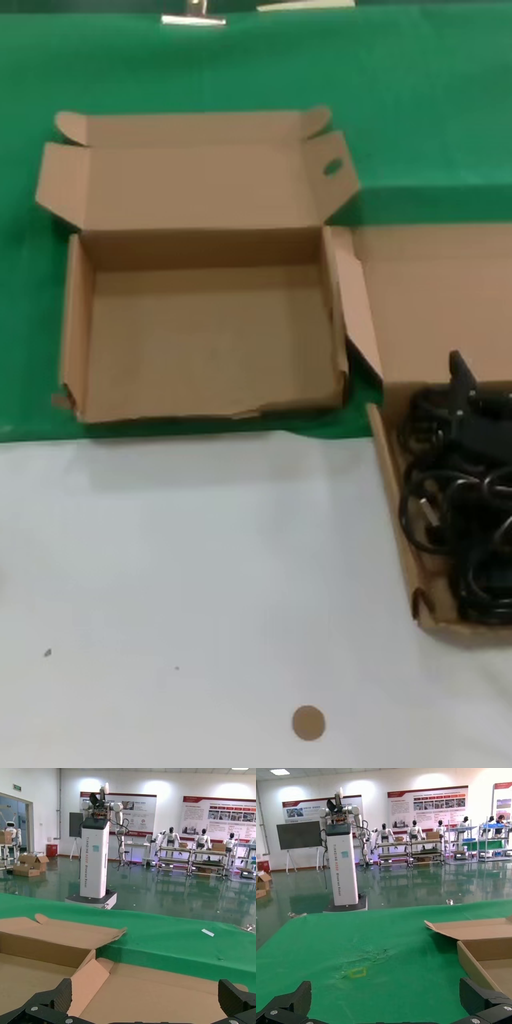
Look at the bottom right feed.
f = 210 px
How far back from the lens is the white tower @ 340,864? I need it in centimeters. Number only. 270.2
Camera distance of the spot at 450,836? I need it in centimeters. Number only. 624.7
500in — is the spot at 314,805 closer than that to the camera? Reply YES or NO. YES
